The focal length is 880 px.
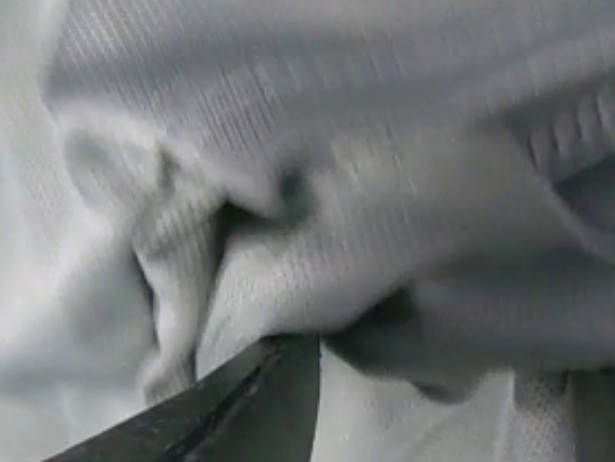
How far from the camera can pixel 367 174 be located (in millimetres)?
132

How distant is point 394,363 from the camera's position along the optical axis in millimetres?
145

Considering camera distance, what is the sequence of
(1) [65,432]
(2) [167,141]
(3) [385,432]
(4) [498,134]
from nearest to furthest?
(4) [498,134] < (2) [167,141] < (3) [385,432] < (1) [65,432]

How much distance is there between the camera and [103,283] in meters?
0.168

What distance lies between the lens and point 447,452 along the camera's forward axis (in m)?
0.166

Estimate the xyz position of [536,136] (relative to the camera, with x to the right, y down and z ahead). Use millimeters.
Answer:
(33, -14, 124)

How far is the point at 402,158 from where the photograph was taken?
12.9 cm

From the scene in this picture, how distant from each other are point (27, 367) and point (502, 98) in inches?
4.65

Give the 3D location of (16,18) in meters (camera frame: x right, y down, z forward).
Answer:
(-0.048, -0.036, 0.159)

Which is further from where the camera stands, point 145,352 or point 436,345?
point 145,352

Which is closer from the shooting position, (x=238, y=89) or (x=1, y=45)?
(x=238, y=89)

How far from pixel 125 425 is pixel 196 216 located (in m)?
0.055

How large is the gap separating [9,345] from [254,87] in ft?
0.279

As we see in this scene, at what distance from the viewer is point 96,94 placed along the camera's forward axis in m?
0.149

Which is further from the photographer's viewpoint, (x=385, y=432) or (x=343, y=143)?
(x=385, y=432)

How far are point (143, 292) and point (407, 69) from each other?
0.228 feet

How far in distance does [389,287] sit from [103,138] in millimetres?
54

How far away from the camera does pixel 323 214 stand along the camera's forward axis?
13.7cm

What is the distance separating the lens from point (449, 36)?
12.5 centimetres

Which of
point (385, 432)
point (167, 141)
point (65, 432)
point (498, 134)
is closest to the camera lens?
point (498, 134)

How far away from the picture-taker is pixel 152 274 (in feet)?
0.526

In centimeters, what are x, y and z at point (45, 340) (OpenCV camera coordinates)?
(-5.0, 2.2, 18.3)
